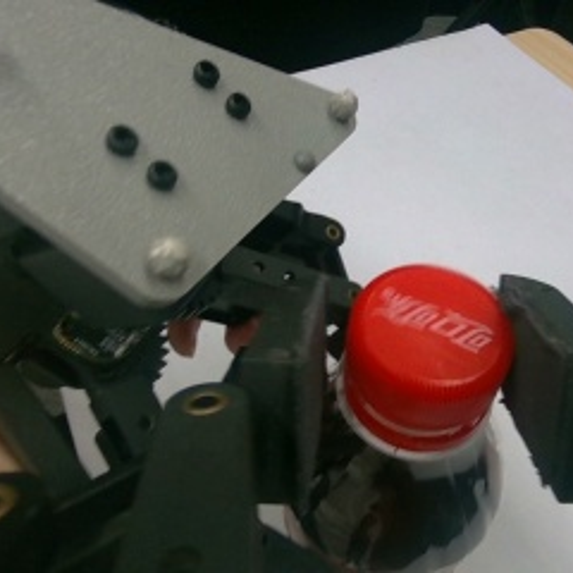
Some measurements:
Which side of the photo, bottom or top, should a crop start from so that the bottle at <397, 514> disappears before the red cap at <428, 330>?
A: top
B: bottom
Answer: B
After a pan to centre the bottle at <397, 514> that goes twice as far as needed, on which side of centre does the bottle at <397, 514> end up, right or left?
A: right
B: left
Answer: B
